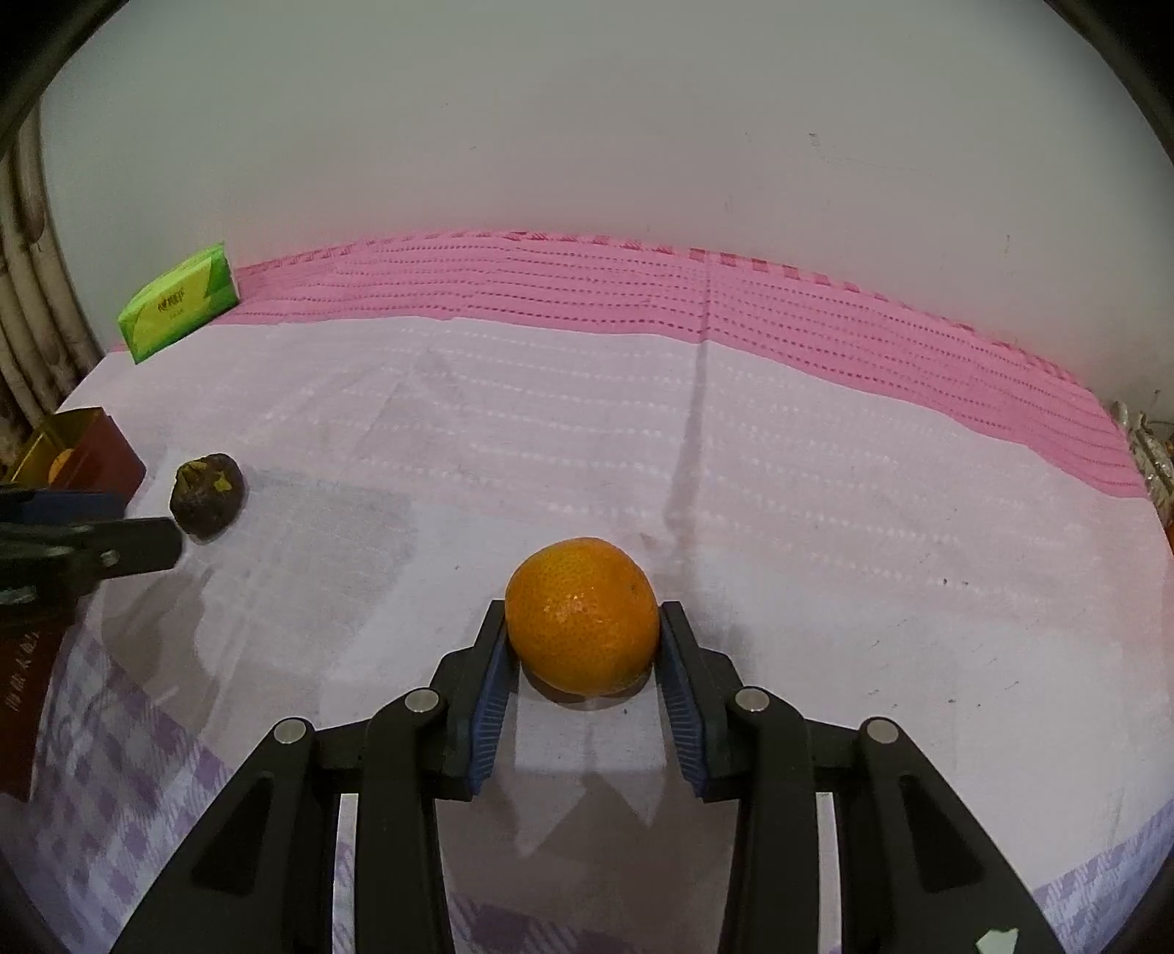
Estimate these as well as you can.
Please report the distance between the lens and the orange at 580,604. approximately 9.6 cm
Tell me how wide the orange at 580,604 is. approximately 3.5 cm
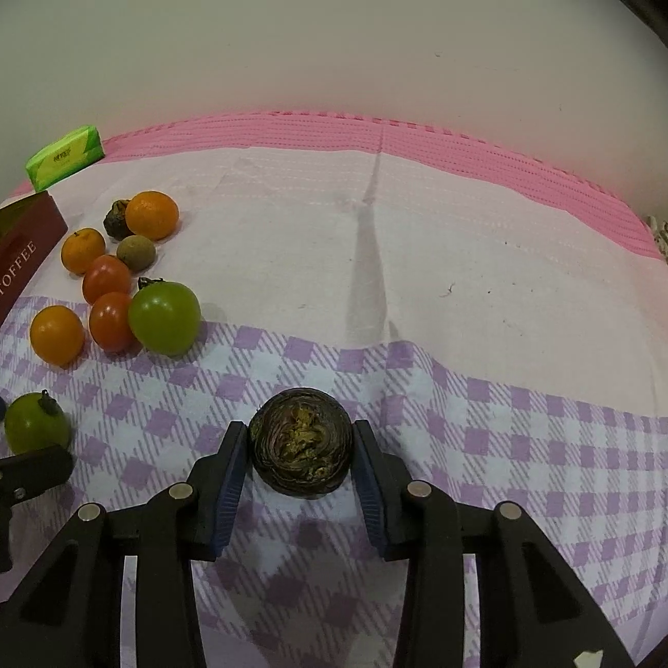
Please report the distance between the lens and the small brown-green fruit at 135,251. approximately 17.7 cm
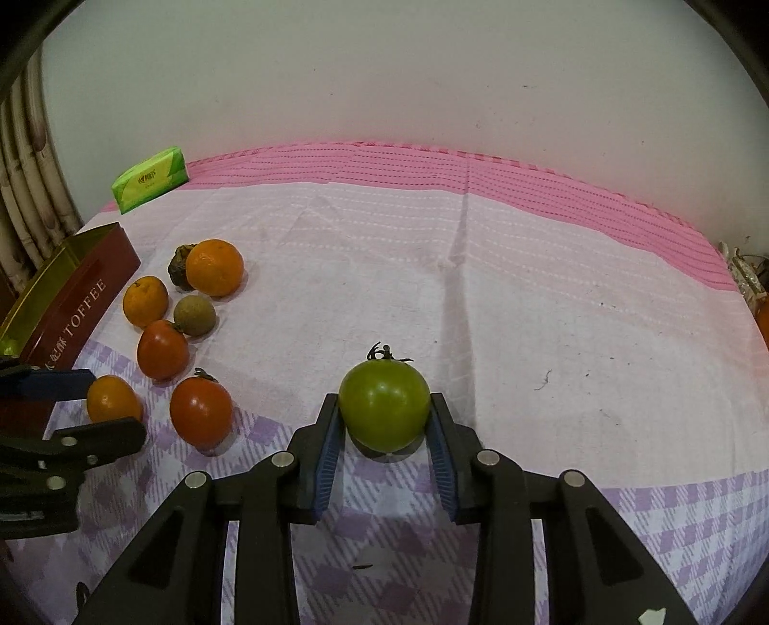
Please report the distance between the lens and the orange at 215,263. approximately 15.8 cm
